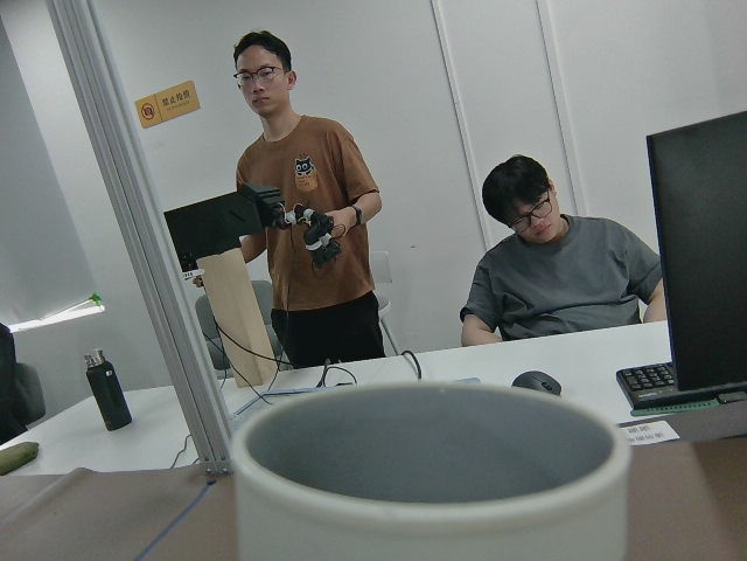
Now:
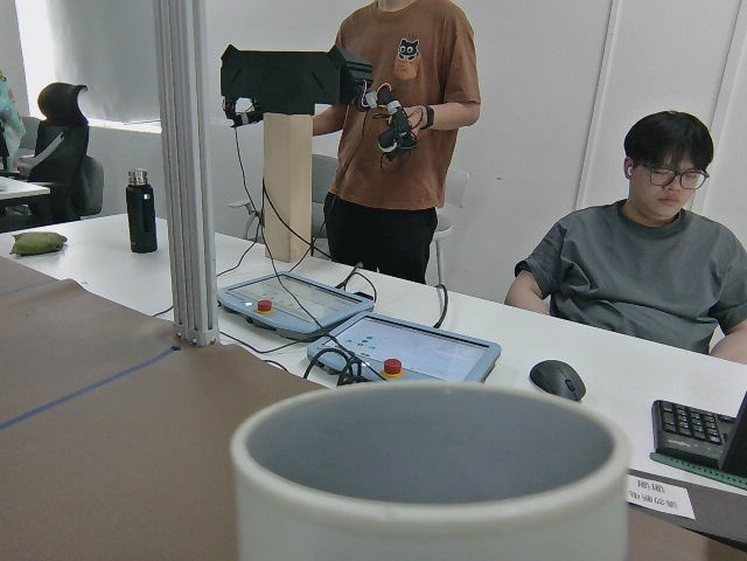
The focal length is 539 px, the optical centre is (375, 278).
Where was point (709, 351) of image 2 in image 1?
[641, 321]
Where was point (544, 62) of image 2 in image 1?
[413, 140]
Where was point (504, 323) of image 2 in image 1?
[472, 360]
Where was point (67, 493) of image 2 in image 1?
out of view
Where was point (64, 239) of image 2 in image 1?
[37, 444]
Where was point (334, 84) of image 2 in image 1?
[253, 215]
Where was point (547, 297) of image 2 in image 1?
[496, 329]
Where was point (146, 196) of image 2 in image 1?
[108, 373]
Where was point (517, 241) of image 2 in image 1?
[451, 293]
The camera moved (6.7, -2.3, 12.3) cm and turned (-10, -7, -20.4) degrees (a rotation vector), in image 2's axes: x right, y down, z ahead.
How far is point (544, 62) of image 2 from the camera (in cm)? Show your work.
In image 1: (413, 140)
Lens distortion: small
Corrected for the turn = (413, 140) rotated by (10, 7, 20.4) degrees = (551, 68)
Shift in x = 551 - 544 = 7 px, too small to triangulate
Estimated depth ≈ 222.4 cm
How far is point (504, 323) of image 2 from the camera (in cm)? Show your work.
In image 1: (472, 360)
Lens distortion: small
Corrected for the turn = (472, 360) rotated by (10, 7, 20.4) degrees = (520, 309)
Shift in x = 520 - 504 = 16 px
Pixels from centre = 520 - 375 = 145 px
Depth = (focal length * move right - pixels from centre * move ahead) / shift = (539 * 6.7 - 145 * 12.3) / 16 = (3611.3 - 1783.5) / 16 = 1827.8 / 16 = 114.2 cm
